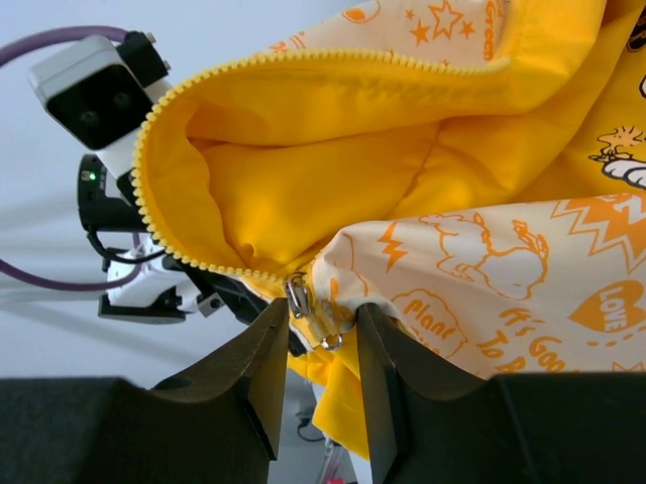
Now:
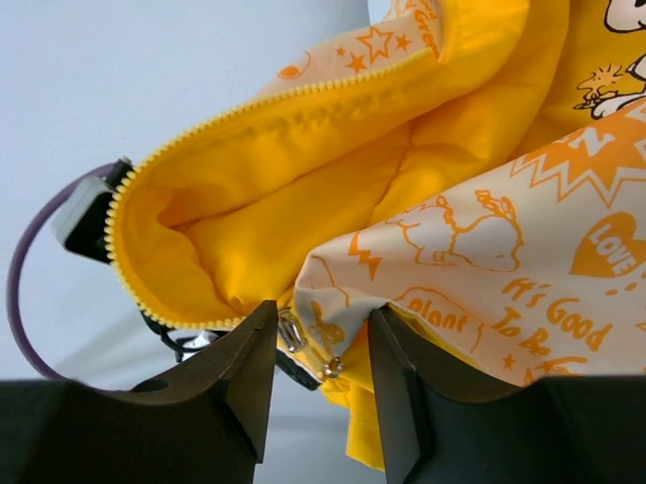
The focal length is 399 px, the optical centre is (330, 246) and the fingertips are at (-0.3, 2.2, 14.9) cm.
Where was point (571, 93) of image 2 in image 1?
[591, 142]
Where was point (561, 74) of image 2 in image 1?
[587, 120]
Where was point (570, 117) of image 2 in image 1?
[583, 165]
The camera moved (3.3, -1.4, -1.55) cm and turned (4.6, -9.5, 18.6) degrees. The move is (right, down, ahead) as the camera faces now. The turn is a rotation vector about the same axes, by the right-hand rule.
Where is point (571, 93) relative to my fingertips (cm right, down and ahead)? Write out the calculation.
In image 1: (591, 142)
Lens distortion: small
Corrected for the turn = (591, 142) rotated by (-4.6, 9.5, -18.6) degrees = (638, 69)
Shift in x = 638 - 571 = 67 px
Pixels from centre = 638 - 330 = 308 px
Depth = (focal length × move right - pixels from centre × move ahead) / shift = (399 × 3.3 - 308 × (-1.55)) / 67 = (1316.7 - (-477.4)) / 67 = 1794.1 / 67 = 26.8 cm
Right of the camera ≈ 16.4 cm
Down from the camera ≈ -10.5 cm
From the fingertips = (right, down, depth) - fingertips = (16.4, -10.5, 26.8) - (-0.3, 2.2, 14.9) = (16.7, -12.7, 11.9) cm
Between the fingers? no
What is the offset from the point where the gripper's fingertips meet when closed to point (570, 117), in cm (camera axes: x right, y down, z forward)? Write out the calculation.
In image 1: (583, 165)
Lens distortion: small
Corrected for the turn = (583, 165) rotated by (-4.6, 9.5, -18.6) degrees = (639, 95)
Shift in x = 639 - 570 = 69 px
Pixels from centre = 639 - 330 = 309 px
Depth = (focal length × move right - pixels from centre × move ahead) / shift = (399 × 3.3 - 309 × (-1.55)) / 69 = (1316.7 - (-478.95)) / 69 = 1795.65 / 69 = 26.0 cm
Right of the camera ≈ 15.9 cm
Down from the camera ≈ -8.6 cm
From the fingertips = (right, down, depth) - fingertips = (15.9, -8.6, 26.0) - (-0.3, 2.2, 14.9) = (16.2, -10.8, 11.1) cm
Between the fingers? no
